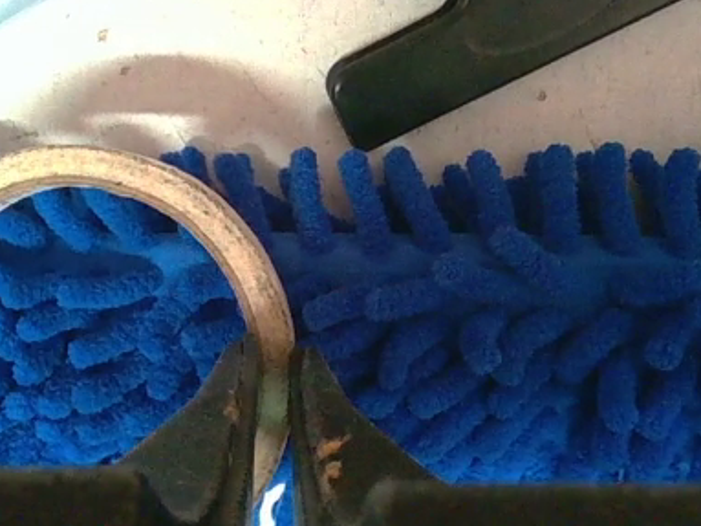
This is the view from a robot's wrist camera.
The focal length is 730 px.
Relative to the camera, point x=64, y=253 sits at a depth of 0.15m.
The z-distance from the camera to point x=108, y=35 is 0.17m.
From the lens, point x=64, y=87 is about 0.17m away.
